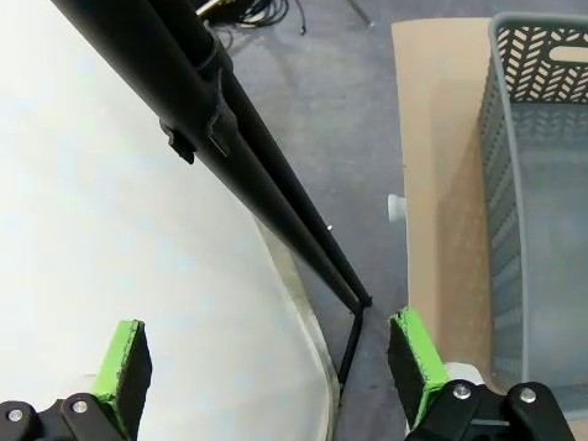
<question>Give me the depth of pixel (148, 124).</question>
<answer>~33.4 in</answer>
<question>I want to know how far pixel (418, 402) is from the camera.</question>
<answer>~4.2 in</answer>
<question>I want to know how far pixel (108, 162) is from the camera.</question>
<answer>~23.0 in</answer>
